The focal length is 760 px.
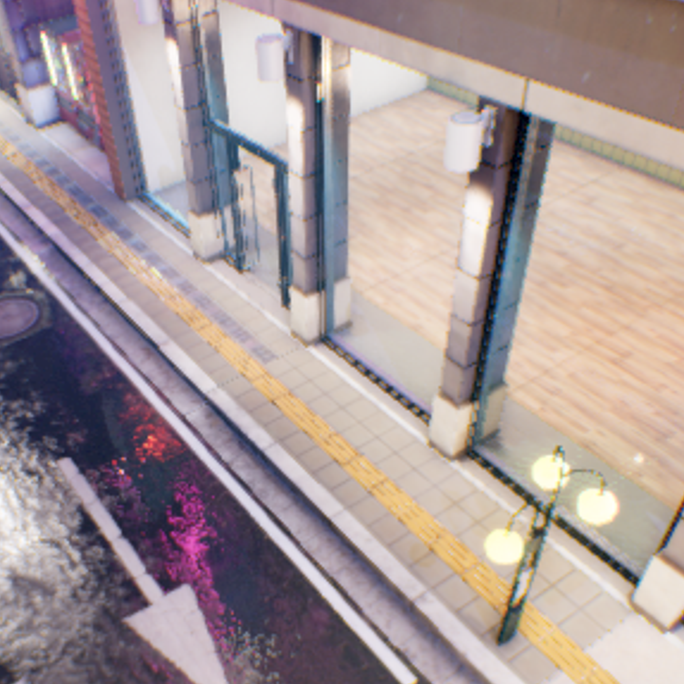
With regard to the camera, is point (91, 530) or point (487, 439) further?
point (487, 439)

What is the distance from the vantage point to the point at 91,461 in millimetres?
9605

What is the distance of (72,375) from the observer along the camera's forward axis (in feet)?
36.0

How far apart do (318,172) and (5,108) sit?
1246cm

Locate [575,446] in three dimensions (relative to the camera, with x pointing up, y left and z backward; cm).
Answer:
(-134, -276, -964)

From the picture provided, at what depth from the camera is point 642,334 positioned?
37.4 ft

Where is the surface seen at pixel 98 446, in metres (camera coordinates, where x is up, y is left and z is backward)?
(-1.43, 3.29, -9.81)

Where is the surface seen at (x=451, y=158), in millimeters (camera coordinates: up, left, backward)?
(1503, -873, -6949)

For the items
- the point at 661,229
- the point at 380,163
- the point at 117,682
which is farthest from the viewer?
the point at 380,163

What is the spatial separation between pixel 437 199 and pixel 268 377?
5619 millimetres

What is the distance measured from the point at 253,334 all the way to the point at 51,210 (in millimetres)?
5824

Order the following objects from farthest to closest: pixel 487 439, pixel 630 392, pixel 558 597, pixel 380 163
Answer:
1. pixel 380 163
2. pixel 630 392
3. pixel 487 439
4. pixel 558 597

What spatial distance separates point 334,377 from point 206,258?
12.0ft

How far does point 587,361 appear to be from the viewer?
10.9 metres

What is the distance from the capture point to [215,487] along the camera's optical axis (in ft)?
30.5

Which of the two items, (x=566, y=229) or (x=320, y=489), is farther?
(x=566, y=229)

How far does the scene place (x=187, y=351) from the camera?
1109 centimetres

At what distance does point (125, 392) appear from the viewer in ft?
35.1

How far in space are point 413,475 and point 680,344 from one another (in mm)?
4454

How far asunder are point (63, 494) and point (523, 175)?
20.9 feet

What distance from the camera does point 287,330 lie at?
11489 mm

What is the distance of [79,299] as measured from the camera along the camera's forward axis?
12520 millimetres
